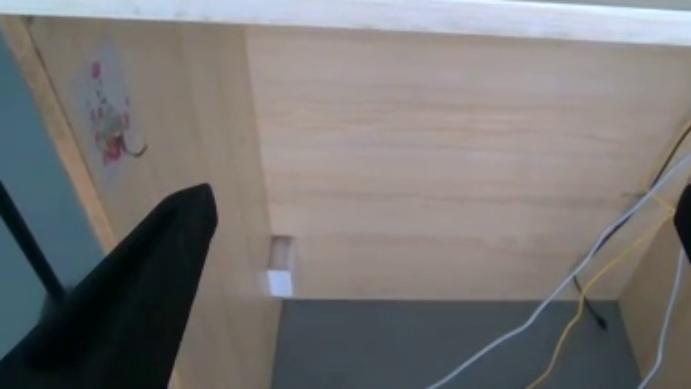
(1) Determine whether the point at 575,66 is positioned at a distance of less than 0.41 metres from the camera. Write 1 for yes and 0 for no.
Solution: 0
(2) Is the point at 633,11 nearer the camera than the point at 386,135 is? Write 1 for yes and 0 for no.
Solution: 1
(3) The point at 397,229 is how far from the camera? Answer in a sentence.
Solution: I'd estimate 1.133 metres.
